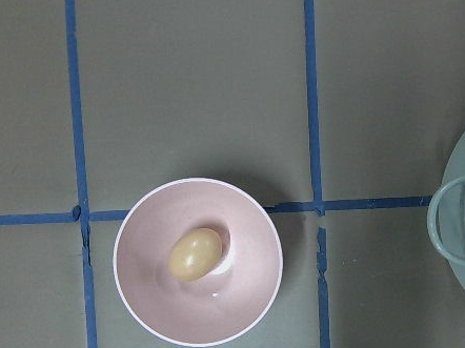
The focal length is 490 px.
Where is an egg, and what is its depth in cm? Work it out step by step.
Pixel: (196, 253)
Opposite edges: (174, 276), (217, 233)
Size in pixels = √((217 − 174)² + (276 − 233)²) = 61 px
True size ≈ 5.7 cm
Distance from the camera = focal length × true size ÷ size in pixels = 490 × 5.7 ÷ 61 = 45.8 cm
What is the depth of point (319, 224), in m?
0.492
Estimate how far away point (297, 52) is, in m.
0.485
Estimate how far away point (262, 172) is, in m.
0.492
